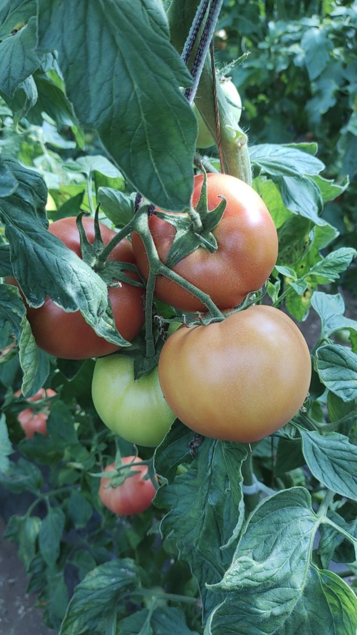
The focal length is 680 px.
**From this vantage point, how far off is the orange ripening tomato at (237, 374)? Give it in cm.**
35

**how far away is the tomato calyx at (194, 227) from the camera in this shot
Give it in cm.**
36

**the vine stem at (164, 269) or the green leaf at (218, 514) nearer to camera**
vine stem

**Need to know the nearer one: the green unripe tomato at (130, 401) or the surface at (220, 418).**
surface at (220, 418)

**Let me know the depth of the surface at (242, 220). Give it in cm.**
37

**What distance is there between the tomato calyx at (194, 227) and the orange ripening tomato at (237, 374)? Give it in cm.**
8

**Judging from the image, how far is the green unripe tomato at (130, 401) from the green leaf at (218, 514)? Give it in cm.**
9

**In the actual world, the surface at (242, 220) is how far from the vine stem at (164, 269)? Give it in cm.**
5

